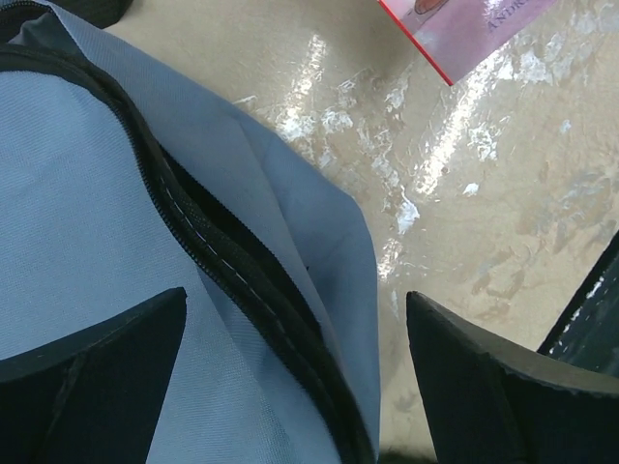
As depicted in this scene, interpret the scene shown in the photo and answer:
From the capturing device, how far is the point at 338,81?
0.820 ft

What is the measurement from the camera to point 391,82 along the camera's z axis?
24.8 centimetres

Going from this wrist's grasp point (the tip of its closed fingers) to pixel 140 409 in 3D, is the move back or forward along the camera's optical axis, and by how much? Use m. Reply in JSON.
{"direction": "back", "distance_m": 0.040}

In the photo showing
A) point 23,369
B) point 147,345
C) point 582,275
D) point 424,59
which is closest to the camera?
point 23,369

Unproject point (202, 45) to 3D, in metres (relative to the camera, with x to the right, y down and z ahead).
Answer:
(-0.076, -0.126, 0.250)

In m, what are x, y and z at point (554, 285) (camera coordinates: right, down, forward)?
(0.178, 0.038, 0.278)

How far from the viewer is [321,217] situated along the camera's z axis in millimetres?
238

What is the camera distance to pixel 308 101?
10.03 inches

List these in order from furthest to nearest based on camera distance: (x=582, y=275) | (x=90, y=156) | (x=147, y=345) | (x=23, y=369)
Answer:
(x=582, y=275) > (x=90, y=156) > (x=147, y=345) > (x=23, y=369)

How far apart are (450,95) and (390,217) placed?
90 mm

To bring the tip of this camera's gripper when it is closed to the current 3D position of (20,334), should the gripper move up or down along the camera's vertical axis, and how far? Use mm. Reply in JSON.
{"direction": "down", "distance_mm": 23}

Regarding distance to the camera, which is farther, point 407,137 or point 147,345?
point 407,137

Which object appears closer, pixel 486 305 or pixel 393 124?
pixel 393 124

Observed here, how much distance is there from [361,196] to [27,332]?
20.7cm

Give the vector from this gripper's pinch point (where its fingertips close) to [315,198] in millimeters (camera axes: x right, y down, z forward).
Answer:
(8, -47, 91)

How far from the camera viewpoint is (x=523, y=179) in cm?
25.9

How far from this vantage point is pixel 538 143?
25.2 centimetres

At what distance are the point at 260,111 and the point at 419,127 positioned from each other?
0.11m

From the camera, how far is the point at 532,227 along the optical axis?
0.877ft

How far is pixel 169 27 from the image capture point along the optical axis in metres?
0.25

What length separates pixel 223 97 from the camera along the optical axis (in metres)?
0.26

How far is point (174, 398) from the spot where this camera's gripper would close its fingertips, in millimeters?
65

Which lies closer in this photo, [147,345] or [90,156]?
[147,345]

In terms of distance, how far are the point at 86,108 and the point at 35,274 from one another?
8.1 cm

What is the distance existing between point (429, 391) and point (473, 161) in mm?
187

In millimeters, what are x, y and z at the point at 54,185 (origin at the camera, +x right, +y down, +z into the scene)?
(-119, -23, 169)

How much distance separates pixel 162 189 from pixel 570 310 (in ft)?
0.97
